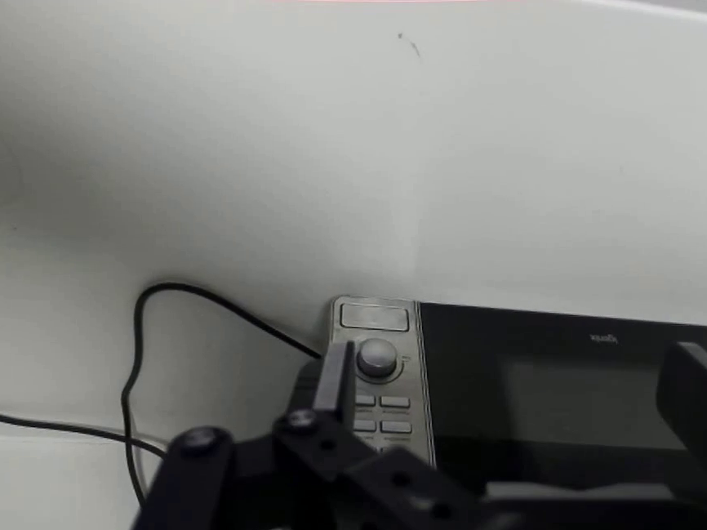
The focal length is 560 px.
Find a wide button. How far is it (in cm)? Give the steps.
Pixel: (375, 317)
Endpoints: (340, 314), (408, 319)
Size in the image = √((408 - 340)² + (319 - 314)²) = 68 px
Actual size ≈ 6.1 cm
Depth = focal length × actual size / size in the image = 560 × 6.1 / 68 = 50.2 cm
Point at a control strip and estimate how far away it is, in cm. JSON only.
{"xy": [415, 376], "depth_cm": 45.3}
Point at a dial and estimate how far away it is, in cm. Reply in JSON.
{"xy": [376, 357], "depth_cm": 44.6}
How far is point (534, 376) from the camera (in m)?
0.48
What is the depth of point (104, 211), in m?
0.44
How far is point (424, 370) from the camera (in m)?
0.46
